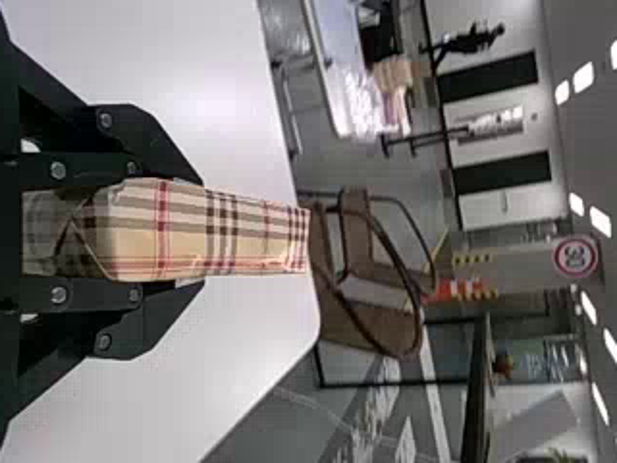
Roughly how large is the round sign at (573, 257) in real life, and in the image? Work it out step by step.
True size ~ 44.9 cm
Edges: (554, 257), (598, 257)
Apparent size = 598 - 554 = 44 px
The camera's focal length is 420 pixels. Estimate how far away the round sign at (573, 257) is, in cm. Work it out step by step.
Distance from the camera = focal length * true size / apparent size = 420 * 44.9 / 44 = 428.6 cm
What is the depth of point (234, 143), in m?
0.48
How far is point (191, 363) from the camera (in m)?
0.37
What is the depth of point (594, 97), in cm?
597.0
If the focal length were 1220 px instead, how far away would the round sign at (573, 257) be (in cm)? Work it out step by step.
Distance from the camera = focal length * true size / apparent size = 1220 * 44.9 / 44 = 1245.0 cm
